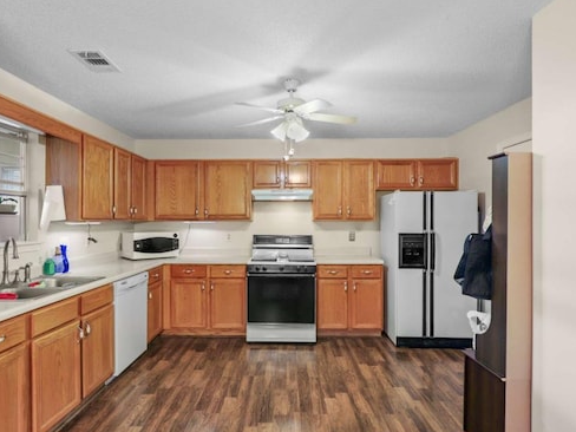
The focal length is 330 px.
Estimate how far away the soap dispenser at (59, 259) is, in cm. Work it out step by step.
Opposite edges: (57, 246), (61, 273)
Physical size ≈ 24.6 cm
Size in pixels = √((61 − 57)² + (273 − 246)²) = 27 px
Distance = focal length × physical size / size in pixels = 330 × 24.6 / 27 = 300.7 cm
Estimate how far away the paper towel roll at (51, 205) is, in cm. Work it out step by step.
Opposite edges: (46, 185), (46, 230)
Physical size ≈ 38.5 cm
Size in pixels = 230 − 185 = 45 px
Distance = focal length × physical size / size in pixels = 330 × 38.5 / 45 = 282.3 cm
